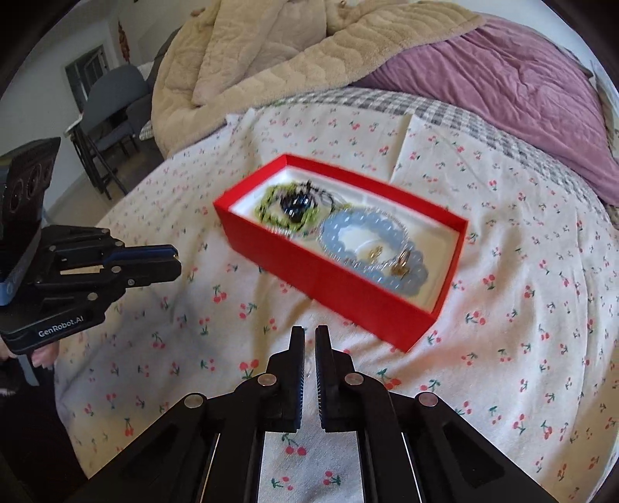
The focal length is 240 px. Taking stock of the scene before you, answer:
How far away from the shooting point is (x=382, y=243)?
0.531 ft

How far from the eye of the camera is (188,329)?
174 millimetres

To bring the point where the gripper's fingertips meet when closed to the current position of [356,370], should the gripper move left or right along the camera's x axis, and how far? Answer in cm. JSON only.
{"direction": "right", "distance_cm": 2.9}

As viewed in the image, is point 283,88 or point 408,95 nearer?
point 408,95

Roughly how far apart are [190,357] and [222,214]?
11.5 cm

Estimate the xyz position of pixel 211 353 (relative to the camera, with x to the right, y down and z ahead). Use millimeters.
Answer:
(-76, 62, 162)

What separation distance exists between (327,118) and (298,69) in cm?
28.3

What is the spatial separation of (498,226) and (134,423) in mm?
384

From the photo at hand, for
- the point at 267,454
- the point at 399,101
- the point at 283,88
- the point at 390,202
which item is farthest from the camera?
the point at 283,88

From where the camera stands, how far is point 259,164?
269mm

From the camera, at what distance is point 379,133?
0.28m

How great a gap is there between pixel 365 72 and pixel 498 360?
575 millimetres

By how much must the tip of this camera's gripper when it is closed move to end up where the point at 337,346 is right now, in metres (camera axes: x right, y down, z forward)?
(0.017, 0.014, 0.026)

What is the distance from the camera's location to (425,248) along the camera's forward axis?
155mm

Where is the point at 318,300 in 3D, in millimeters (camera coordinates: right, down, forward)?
(6, 21, 174)

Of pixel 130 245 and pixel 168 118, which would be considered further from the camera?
pixel 168 118

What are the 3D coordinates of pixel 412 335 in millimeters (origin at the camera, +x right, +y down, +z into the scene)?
(60, 37, 128)

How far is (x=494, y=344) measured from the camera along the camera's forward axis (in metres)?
0.13

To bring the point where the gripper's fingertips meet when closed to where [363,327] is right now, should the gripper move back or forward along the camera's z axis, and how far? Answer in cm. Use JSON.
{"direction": "forward", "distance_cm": 2.9}

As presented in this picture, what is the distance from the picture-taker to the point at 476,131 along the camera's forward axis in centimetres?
26.1

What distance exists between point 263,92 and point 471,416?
0.62 m

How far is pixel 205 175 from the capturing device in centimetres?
32.4

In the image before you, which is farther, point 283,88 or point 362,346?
point 283,88

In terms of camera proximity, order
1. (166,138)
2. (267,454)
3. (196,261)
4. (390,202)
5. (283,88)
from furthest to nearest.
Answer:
(166,138) → (283,88) → (196,261) → (390,202) → (267,454)

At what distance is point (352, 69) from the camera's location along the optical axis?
1.273ft

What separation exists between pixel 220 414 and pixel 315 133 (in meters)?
0.37

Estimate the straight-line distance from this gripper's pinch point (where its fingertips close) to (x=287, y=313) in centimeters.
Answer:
4.7
